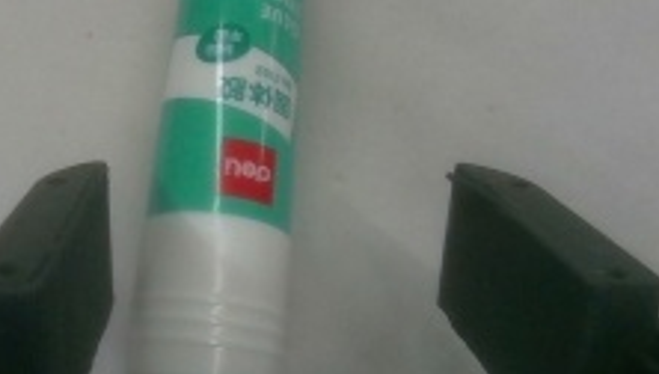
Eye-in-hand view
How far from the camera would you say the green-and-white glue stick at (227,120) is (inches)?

About 4.1 inches.

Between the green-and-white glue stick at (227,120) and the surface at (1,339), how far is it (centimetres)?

Close to 5.3 centimetres.

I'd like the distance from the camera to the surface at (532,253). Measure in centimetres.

Its depth is about 8.1 centimetres.

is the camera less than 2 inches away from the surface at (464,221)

no

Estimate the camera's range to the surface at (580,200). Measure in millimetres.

It's about 133 millimetres away.

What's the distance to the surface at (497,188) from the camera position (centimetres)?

9.2 centimetres or so.

